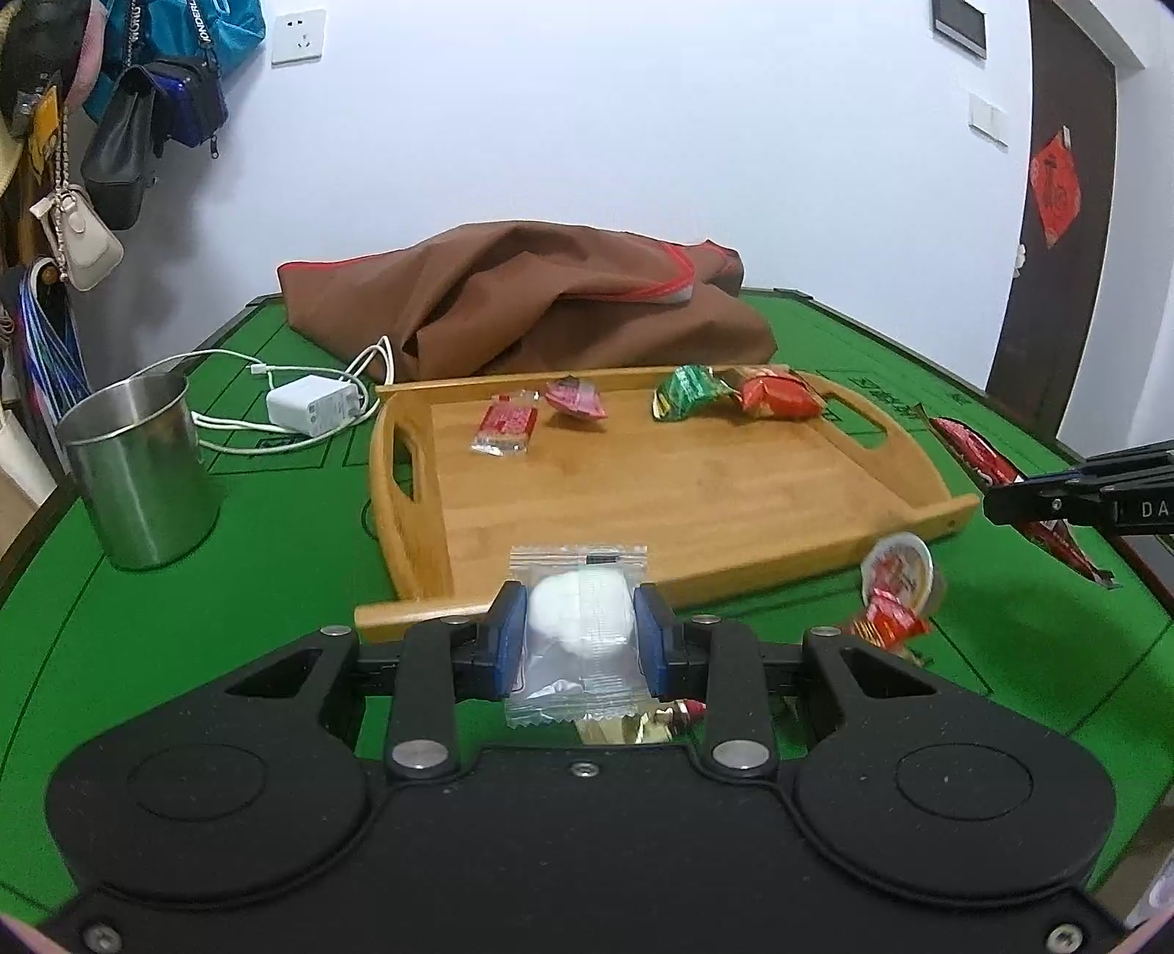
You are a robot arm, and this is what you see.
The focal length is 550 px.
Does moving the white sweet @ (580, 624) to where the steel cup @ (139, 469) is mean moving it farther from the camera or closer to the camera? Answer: farther
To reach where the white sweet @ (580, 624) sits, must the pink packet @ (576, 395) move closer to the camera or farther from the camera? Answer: closer
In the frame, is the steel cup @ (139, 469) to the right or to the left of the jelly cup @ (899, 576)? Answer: left
